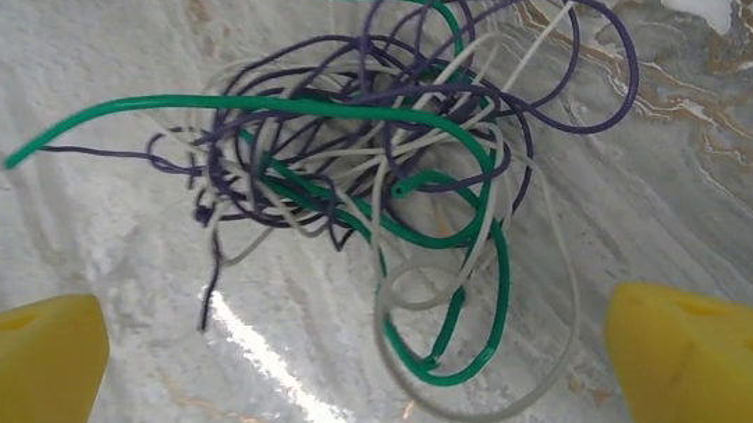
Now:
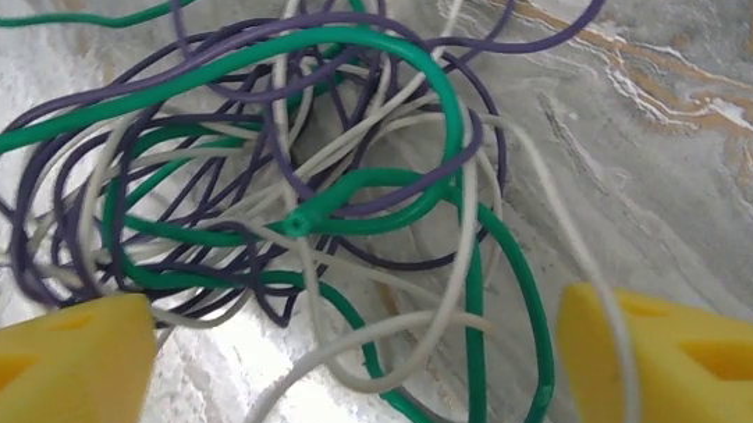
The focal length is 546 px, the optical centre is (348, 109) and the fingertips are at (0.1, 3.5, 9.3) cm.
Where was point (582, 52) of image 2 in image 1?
[591, 64]
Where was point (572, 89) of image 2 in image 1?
[584, 90]
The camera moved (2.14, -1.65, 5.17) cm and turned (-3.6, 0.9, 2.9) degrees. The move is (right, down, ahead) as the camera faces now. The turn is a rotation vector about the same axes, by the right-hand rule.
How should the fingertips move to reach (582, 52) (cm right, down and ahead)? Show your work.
Same point in image 1: (591, 64)
Lens distortion: small
Without the rotation = (591, 64) rotated by (3.6, -0.9, -2.9) degrees = (579, 18)
Disparity in y = 18 − 52 = -34 px
Pixels from centre = 18 − 109 = -91 px
Depth = (focal length × move down − pixels from centre × move ahead) ÷ disparity = (546 × (-1.65) − (-91) × 5.17) ÷ (-34) = (-900.9 − (-470.47)) ÷ (-34) = -430.43 ÷ (-34) = 12.7 cm
Right of the camera = (x − centre x) × depth ÷ focal length = (582 − 348) × 12.7 ÷ 546 = 5.4 cm
Down from the camera = (y − centre y) × depth ÷ focal length = (52 − 109) × 12.7 ÷ 546 = -1.3 cm
From the fingertips = (right, down, depth) − fingertips = (5.4, -1.3, 12.7) − (0.1, 3.5, 9.3) = (5.3, -4.8, 3.4) cm
If I closed now, would that point be between the fingertips? no
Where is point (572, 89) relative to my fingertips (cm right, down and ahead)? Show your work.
Same point in image 1: (584, 90)
Lens distortion: small
Without the rotation = (584, 90) rotated by (3.6, -0.9, -2.9) degrees = (573, 44)
Disparity in y = 44 − 89 = -45 px
Pixels from centre = 44 − 109 = -65 px
Depth = (focal length × move down − pixels from centre × move ahead) ÷ disparity = (546 × (-1.65) − (-65) × 5.17) ÷ (-45) = (-900.9 − (-336.05)) ÷ (-45) = -564.85 ÷ (-45) = 12.6 cm
Right of the camera = (x − centre x) × depth ÷ focal length = (572 − 348) × 12.6 ÷ 546 = 5.2 cm
Down from the camera = (y − centre y) × depth ÷ focal length = (89 − 109) × 12.6 ÷ 546 = -0.5 cm
From the fingertips = (right, down, depth) − fingertips = (5.2, -0.5, 12.6) − (0.1, 3.5, 9.3) = (5.1, -4.0, 3.3) cm
If I closed now, would that point be between the fingertips? no
